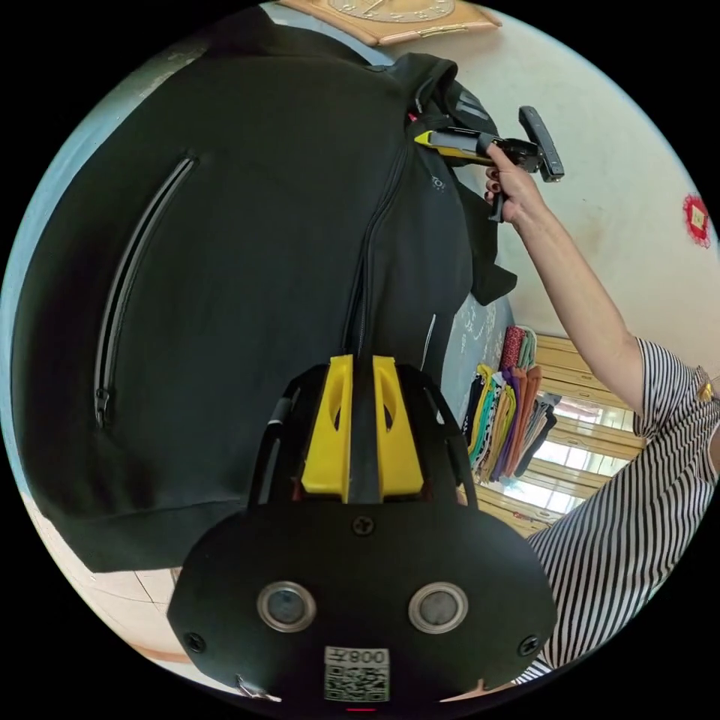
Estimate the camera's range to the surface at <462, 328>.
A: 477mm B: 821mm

A

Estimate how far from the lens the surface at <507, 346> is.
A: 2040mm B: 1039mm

B

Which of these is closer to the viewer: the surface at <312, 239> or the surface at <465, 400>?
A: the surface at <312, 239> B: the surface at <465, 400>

A

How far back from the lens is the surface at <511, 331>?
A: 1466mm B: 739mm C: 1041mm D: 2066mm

C

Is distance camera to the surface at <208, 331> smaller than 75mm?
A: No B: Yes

A

